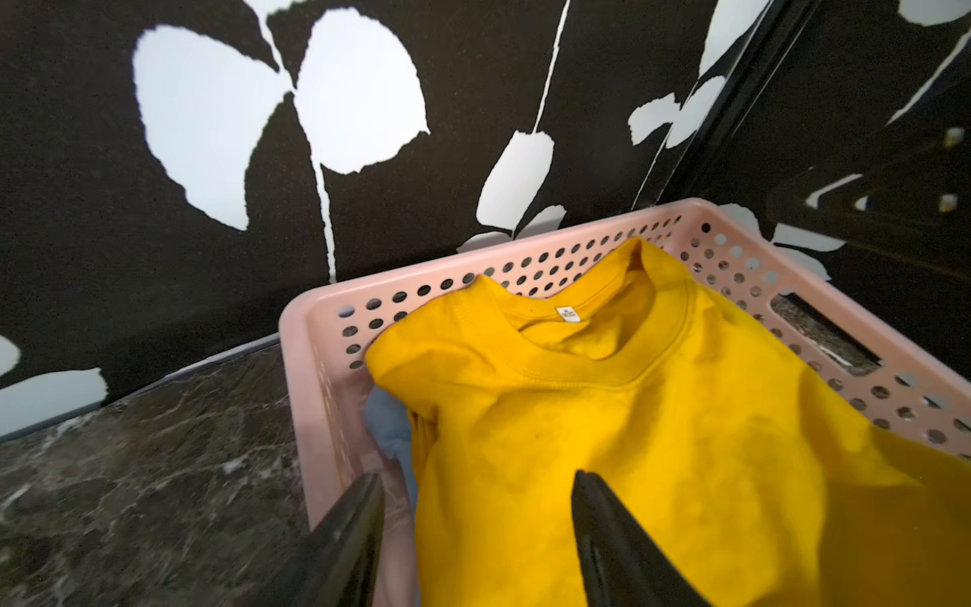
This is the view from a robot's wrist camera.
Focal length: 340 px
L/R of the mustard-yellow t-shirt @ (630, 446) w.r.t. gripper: right
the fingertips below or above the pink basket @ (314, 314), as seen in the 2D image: below
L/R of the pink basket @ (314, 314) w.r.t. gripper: left
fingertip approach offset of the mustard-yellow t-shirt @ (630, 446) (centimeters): 6.1
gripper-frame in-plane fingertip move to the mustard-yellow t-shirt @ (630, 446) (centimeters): 7.9 right, 5.6 down
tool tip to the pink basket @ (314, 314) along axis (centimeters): 8.8
